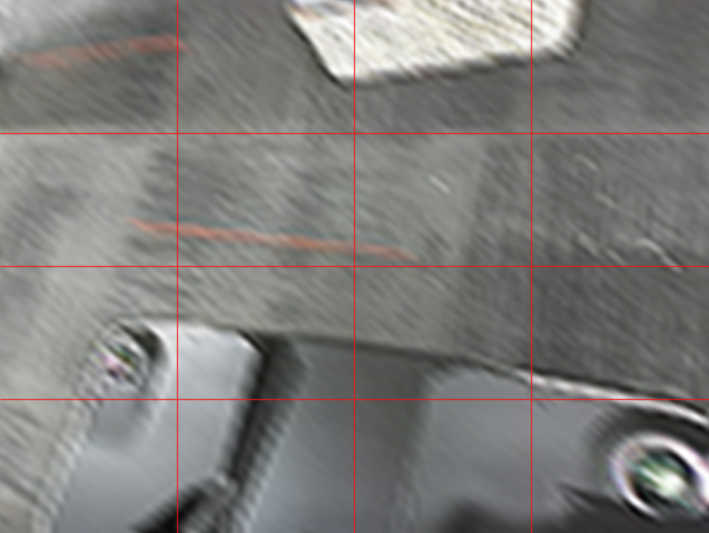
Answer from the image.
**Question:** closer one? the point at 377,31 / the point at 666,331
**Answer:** the point at 666,331

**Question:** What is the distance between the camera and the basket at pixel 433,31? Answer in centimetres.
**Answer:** 75.3 cm

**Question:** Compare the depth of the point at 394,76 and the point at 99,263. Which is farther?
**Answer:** the point at 99,263

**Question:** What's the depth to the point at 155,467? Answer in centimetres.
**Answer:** 51.4 cm

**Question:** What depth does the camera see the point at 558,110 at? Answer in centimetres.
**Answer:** 74.9 cm

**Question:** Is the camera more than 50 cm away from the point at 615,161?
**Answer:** yes

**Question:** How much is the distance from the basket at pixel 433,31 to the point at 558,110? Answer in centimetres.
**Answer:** 21.7 cm

